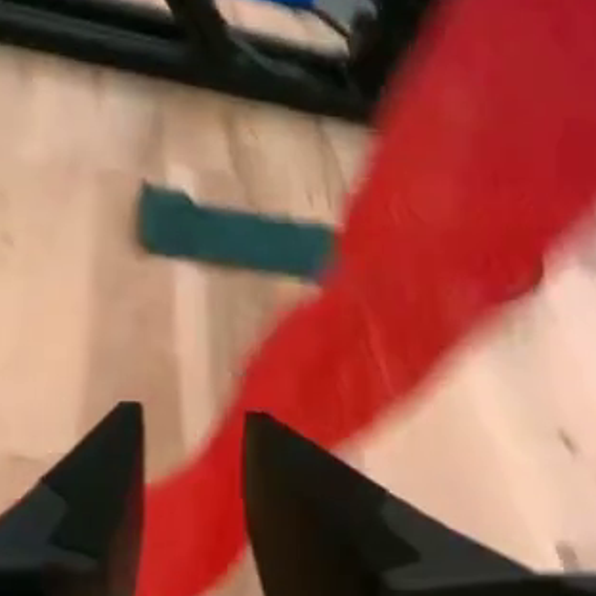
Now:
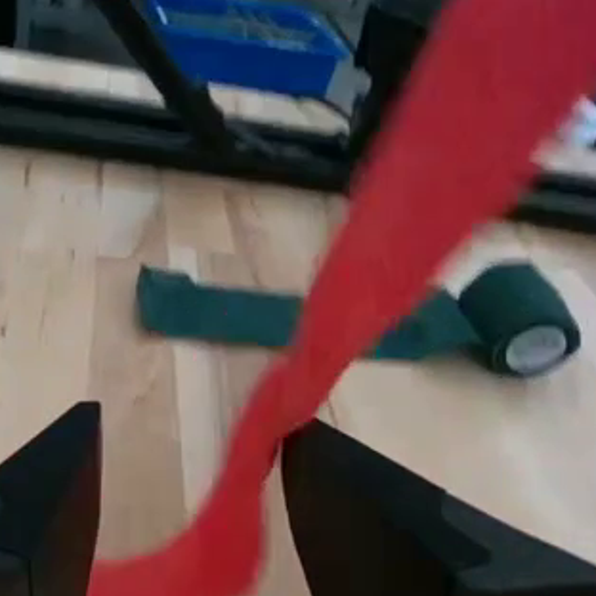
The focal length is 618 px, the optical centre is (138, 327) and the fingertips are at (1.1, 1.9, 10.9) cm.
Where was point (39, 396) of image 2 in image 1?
[44, 310]
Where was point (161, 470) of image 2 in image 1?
[162, 384]
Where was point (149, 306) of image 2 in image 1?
[149, 224]
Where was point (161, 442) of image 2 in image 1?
[162, 355]
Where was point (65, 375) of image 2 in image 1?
[68, 290]
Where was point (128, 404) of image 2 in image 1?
[130, 318]
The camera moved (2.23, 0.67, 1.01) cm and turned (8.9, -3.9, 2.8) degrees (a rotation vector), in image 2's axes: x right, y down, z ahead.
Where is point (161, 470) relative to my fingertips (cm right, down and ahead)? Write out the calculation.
In image 1: (162, 384)
Lens distortion: small
Corrected for the turn = (162, 384) rotated by (-8.9, 3.9, -2.8) degrees = (211, 481)
Parallax in x = 211 - 161 = 50 px
Pixels from centre = 211 - 138 = 73 px
Depth = (focal length * move right - pixels from centre * move ahead) / parallax = (618 * 2.23 - 73 * 1.01) / 50 = (1378.14 - 73.73) / 50 = 1304.41 / 50 = 26.1 cm
Right of the camera = (x - centre x) * depth / focal length = (161 - 138) * 26.1 / 618 = 1.0 cm
Down from the camera = (y - centre y) * depth / focal length = (470 - 327) * 26.1 / 618 = 6.0 cm
Offset = (right, down, depth) - fingertips = (1.0, 6.0, 26.1) - (1.1, 1.9, 10.9) = (-0.1, 4.1, 15.2) cm
Would the fingertips close on that exact spot? no
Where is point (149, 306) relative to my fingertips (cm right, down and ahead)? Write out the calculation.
In image 1: (149, 224)
Lens distortion: small
Corrected for the turn = (149, 224) rotated by (-8.9, 3.9, -2.8) degrees = (188, 319)
Parallax in x = 188 - 149 = 39 px
Pixels from centre = 188 - 138 = 50 px
Depth = (focal length * move right - pixels from centre * move ahead) / parallax = (618 * 2.23 - 50 * 1.01) / 39 = (1378.14 - 50.5) / 39 = 1327.64 / 39 = 34.0 cm
Right of the camera = (x - centre x) * depth / focal length = (149 - 138) * 34.0 / 618 = 0.6 cm
Down from the camera = (y - centre y) * depth / focal length = (306 - 327) * 34.0 / 618 = -1.2 cm
Offset = (right, down, depth) - fingertips = (0.6, -1.2, 34.0) - (1.1, 1.9, 10.9) = (-0.5, -3.1, 23.1) cm
Would the fingertips close on that exact spot? no
